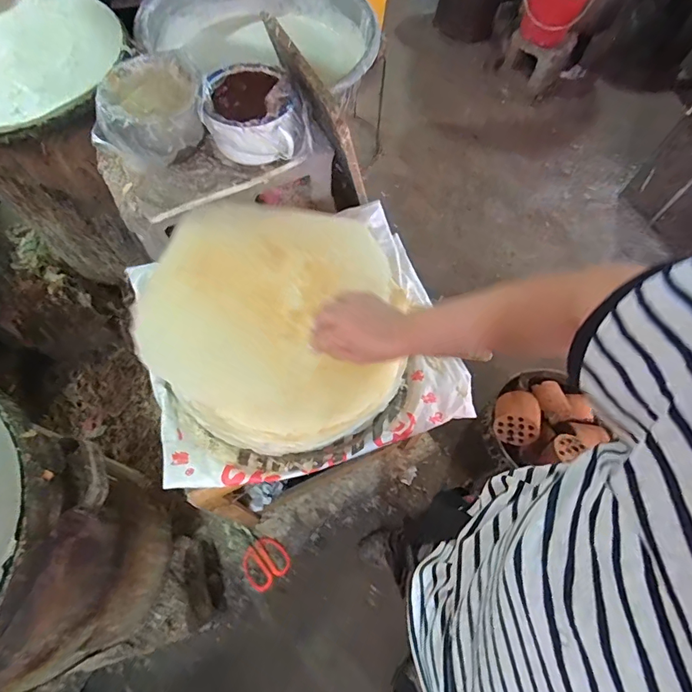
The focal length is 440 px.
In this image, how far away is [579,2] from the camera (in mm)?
1800

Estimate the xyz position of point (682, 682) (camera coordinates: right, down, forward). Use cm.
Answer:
(13.4, 13.4, 17.5)

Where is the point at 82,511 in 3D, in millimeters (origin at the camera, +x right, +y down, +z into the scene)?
(-322, 201, 535)

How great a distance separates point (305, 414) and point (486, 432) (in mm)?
654

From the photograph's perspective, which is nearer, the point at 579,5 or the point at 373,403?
the point at 373,403

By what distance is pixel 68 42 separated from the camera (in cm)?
77.6

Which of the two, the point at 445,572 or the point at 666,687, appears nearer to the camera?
the point at 666,687

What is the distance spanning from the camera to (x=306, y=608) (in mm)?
1157

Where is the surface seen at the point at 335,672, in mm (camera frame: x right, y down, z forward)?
(-26, 831, 1119)

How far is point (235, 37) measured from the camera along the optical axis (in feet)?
4.164

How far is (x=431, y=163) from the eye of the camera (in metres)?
1.710

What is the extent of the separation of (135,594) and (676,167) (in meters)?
1.912

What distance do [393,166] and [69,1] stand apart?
108.4 centimetres

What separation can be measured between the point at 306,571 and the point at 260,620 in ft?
0.534

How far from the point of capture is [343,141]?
2.366 ft

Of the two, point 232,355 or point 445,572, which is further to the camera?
point 232,355

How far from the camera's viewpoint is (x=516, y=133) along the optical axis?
6.111 ft

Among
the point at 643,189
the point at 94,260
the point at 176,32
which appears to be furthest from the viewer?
the point at 643,189

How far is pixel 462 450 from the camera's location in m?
1.294

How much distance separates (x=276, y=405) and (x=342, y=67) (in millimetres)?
1029

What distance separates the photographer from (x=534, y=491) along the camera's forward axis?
0.376m

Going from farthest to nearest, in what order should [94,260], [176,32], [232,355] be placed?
[176,32] → [94,260] → [232,355]

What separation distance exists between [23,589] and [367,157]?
1.698 m
